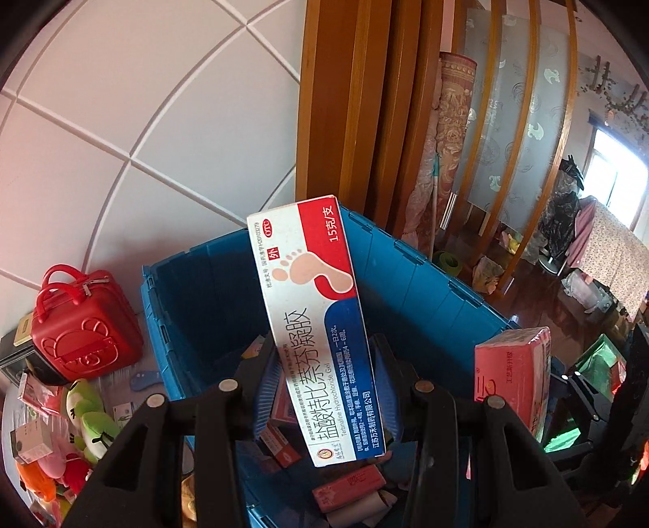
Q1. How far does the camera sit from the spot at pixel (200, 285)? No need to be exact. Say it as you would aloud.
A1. Seventeen inches.

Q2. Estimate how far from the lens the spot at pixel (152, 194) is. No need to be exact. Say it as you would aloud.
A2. Nineteen inches.

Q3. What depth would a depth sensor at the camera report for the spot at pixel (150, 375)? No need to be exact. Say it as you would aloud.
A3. Eighteen inches.

